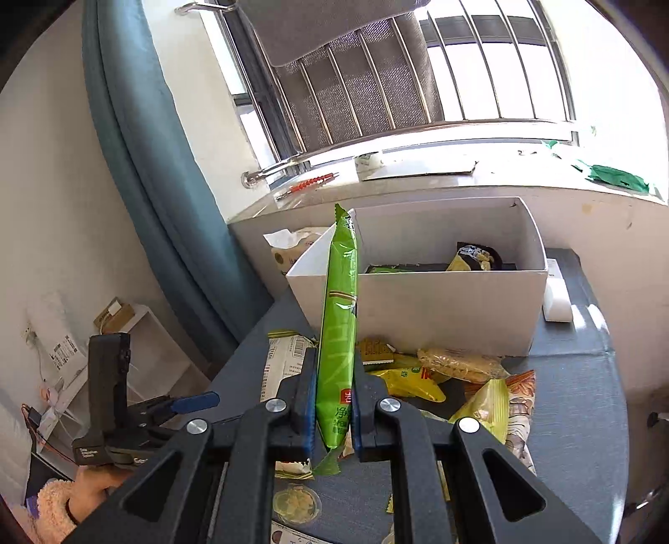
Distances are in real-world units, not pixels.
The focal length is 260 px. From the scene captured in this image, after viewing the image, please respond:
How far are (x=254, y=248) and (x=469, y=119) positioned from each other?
2.617 ft

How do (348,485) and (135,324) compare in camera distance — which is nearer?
(348,485)

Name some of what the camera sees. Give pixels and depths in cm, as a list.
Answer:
- white box (439,310): 24.1 cm

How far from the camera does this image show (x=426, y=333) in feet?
0.883

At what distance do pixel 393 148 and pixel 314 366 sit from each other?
99.0 centimetres

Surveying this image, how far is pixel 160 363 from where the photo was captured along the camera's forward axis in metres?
0.907

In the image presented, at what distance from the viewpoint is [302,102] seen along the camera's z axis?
2.627ft

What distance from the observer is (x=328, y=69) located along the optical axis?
2.200ft

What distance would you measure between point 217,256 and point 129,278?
1.790 ft

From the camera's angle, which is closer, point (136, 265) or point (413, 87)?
point (413, 87)

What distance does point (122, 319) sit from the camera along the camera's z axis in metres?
0.731

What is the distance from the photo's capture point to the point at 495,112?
53.9cm

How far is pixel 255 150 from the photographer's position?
2.890 feet

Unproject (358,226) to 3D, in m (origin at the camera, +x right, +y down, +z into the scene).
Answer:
(0.053, -0.112, 0.449)

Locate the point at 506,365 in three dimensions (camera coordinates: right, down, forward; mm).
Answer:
(201, 86, 232)

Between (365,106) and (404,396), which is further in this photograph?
(365,106)

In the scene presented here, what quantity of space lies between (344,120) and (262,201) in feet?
1.411

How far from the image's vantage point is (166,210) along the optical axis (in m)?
0.563
